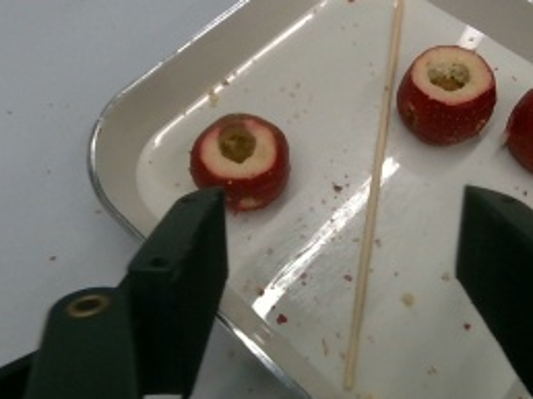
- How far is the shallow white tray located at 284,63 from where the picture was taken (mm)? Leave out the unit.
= 164
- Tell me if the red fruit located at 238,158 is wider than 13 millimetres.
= Yes
